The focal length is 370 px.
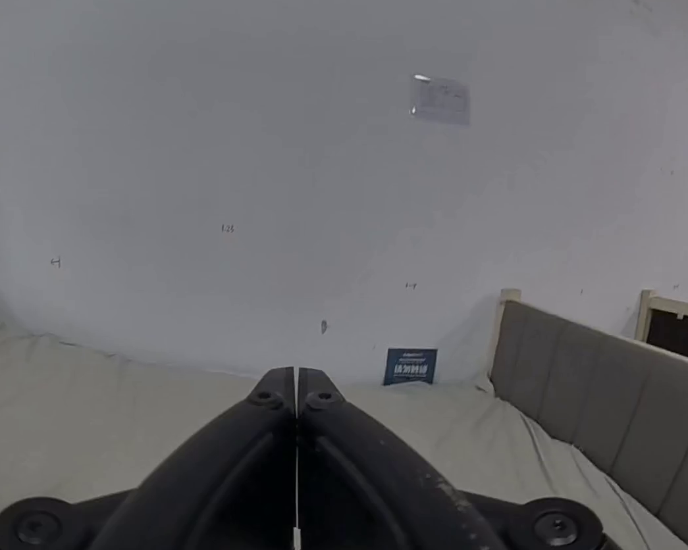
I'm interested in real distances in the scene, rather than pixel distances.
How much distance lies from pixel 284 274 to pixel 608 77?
1593 millimetres

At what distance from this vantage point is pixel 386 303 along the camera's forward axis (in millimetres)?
1217

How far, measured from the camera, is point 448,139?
3.847 ft

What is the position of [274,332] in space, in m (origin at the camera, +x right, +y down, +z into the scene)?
(-0.217, 0.188, 1.180)

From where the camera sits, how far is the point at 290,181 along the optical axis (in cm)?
112.6

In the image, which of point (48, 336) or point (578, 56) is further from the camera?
point (578, 56)

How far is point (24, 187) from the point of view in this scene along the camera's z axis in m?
1.003

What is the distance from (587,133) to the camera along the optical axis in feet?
4.082

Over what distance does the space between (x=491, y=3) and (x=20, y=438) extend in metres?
1.927

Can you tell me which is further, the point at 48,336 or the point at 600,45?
the point at 600,45

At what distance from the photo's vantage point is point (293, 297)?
1175 mm

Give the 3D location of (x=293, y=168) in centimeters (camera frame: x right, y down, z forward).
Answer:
(-15.6, -32.9, 112.1)

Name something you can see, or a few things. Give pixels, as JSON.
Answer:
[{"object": "grey padded headboard", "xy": [663, 414]}]

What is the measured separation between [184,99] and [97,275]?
670mm

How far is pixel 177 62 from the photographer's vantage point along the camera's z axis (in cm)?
101.7

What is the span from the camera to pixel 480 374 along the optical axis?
1.252 meters

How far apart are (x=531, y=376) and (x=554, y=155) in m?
0.818
